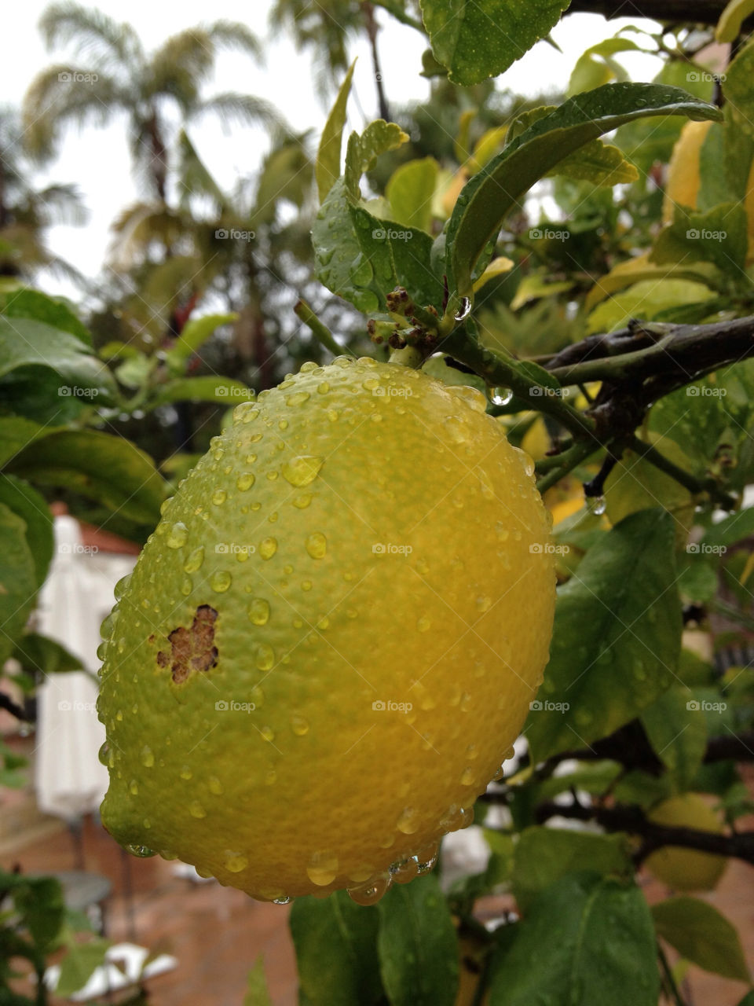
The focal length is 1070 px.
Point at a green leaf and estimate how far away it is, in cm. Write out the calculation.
Pixel: (544, 158)
Opposite edges: (448, 236), (664, 86)
Apparent size = √((664 − 448)² + (236 − 86)²) = 263 px
True size ≈ 3.9 cm
Distance = focal length × true size ÷ apparent size = 1070 × 3.9 ÷ 263 = 15.9 cm
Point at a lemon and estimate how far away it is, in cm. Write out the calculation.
Pixel: (327, 635)
Opposite edges: (215, 876), (444, 385)
Apparent size = √((444 − 215)² + (876 − 385)²) = 542 px
True size ≈ 8.2 cm
Distance = focal length × true size ÷ apparent size = 1070 × 8.2 ÷ 542 = 16.2 cm
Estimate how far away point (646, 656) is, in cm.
18.2
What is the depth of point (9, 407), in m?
0.21
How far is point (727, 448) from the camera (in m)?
0.20
